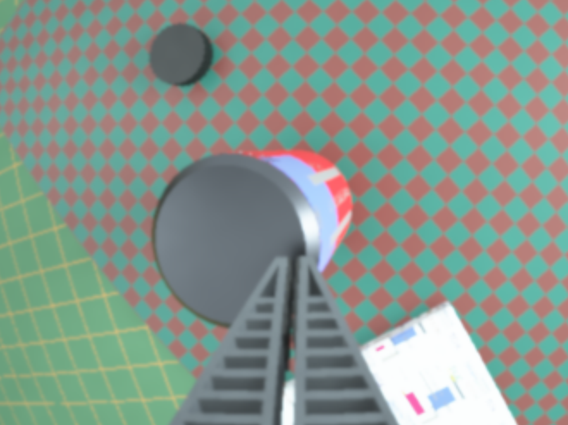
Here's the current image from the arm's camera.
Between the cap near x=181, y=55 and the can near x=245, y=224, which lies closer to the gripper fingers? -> can
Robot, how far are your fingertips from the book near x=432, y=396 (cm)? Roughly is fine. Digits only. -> 17
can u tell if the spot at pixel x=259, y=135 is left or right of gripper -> left
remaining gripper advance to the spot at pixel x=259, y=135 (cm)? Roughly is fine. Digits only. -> 15
